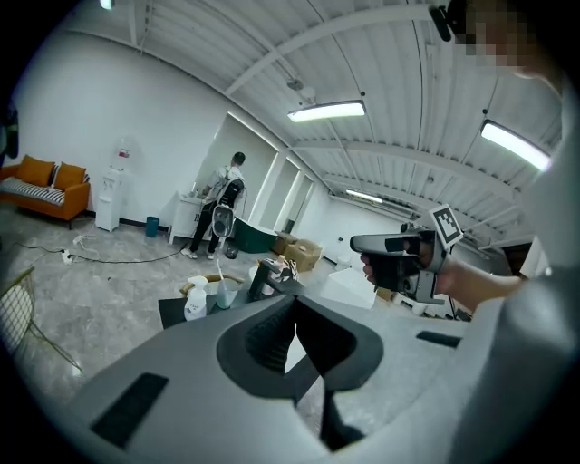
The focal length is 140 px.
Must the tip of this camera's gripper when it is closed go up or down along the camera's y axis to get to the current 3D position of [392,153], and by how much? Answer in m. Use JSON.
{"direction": "up", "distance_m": 1.240}

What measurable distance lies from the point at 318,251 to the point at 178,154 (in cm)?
351.2

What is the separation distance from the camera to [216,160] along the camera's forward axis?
2.251 m

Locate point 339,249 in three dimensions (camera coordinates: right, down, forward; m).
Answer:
(1.824, 0.759, 4.978)

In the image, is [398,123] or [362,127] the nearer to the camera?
[398,123]

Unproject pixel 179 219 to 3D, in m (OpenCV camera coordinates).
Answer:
(-1.688, -0.150, 1.744)

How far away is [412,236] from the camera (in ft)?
0.539

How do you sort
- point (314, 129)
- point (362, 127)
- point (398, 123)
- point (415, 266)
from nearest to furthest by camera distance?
point (415, 266) → point (398, 123) → point (362, 127) → point (314, 129)

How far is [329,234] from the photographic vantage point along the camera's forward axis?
17.294 ft

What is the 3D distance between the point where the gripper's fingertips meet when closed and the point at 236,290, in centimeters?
42.9

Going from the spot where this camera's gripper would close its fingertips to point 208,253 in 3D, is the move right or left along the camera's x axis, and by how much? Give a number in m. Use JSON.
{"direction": "left", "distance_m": 1.307}

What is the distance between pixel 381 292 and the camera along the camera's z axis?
3.462 metres

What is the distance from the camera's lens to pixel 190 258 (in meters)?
1.700

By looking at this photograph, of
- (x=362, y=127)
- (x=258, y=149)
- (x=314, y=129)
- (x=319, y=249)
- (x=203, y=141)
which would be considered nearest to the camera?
(x=362, y=127)

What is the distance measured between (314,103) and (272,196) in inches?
96.59

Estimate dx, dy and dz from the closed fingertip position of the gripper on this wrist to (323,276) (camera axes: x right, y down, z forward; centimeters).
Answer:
(81.7, 116.9, 326.8)

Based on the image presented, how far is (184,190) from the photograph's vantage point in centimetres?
201.0

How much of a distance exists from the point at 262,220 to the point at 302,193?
1.679m

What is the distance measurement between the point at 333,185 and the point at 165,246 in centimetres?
490.4

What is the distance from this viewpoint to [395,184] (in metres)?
2.771

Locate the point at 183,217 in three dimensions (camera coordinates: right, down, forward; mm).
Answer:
(-1639, -192, 1771)

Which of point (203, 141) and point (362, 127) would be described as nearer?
point (362, 127)

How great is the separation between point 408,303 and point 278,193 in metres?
5.414

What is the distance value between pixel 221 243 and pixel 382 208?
475.4 cm

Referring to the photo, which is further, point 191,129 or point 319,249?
point 319,249

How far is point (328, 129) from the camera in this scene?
2092 mm

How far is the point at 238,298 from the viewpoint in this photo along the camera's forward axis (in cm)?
52.8
